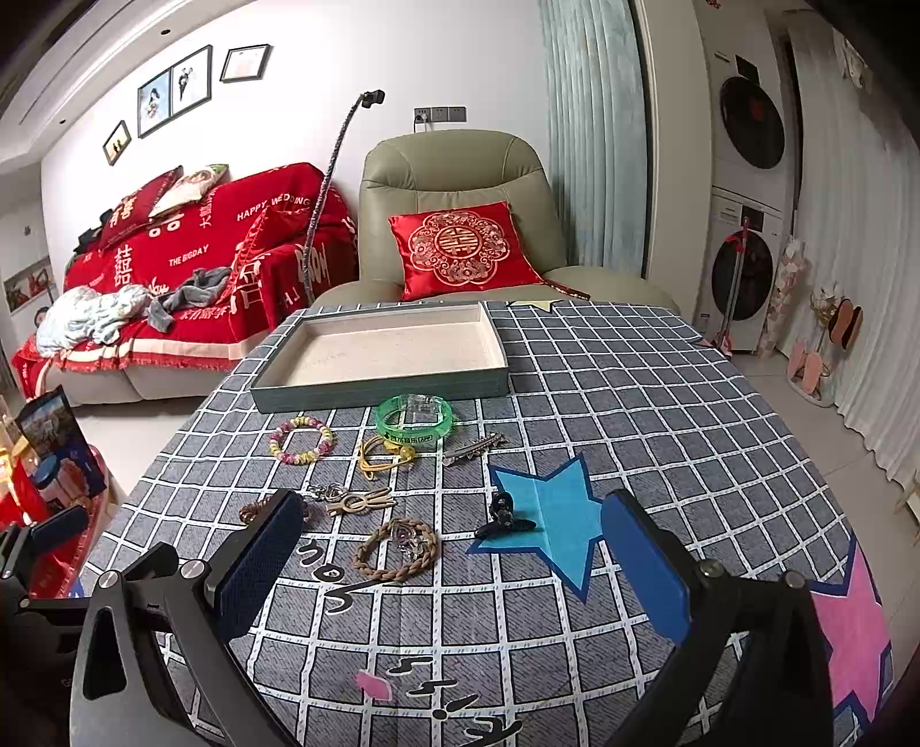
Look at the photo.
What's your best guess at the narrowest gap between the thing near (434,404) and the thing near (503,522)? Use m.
0.09 m

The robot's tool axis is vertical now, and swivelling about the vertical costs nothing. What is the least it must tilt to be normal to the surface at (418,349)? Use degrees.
1°

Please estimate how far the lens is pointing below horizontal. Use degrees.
31°

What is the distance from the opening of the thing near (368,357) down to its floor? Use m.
0.03 m

